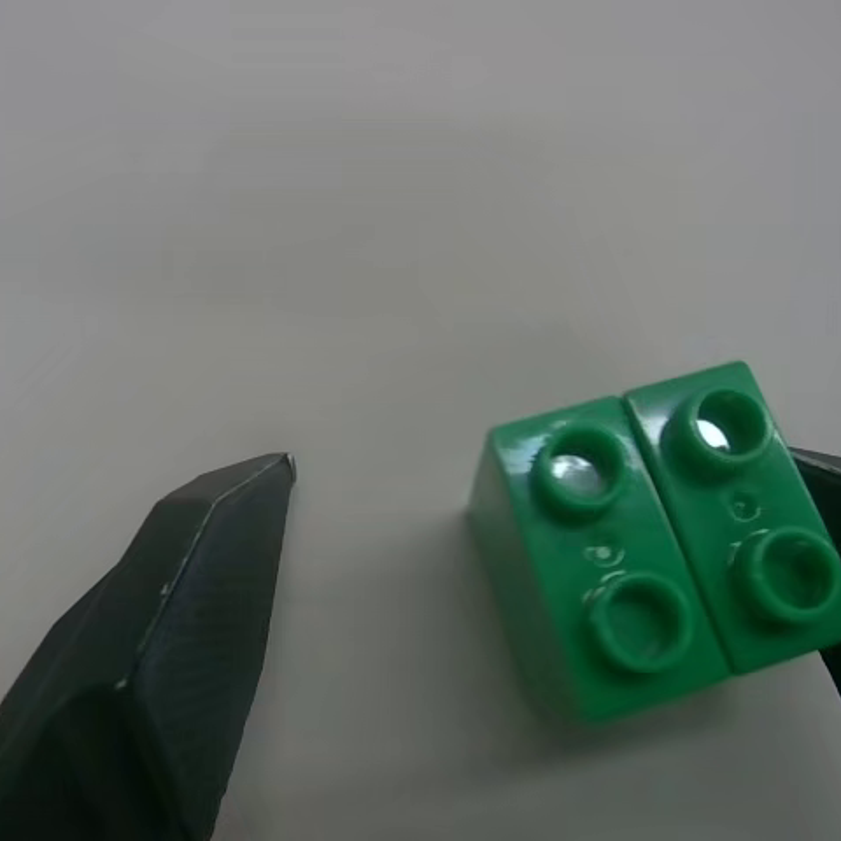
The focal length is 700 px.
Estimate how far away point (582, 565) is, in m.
0.074
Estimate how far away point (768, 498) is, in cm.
7.7
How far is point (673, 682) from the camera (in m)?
0.070
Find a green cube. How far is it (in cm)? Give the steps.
Location: (771, 577)
Edge pixels: (687, 375), (802, 652)
Span in the image = sqrt((802 - 687)**2 + (652 - 375)**2) = 300 px
Real span ~ 3.2 cm
Depth = focal length * real span / span in the image = 700 * 3.2 / 300 = 7.5 cm
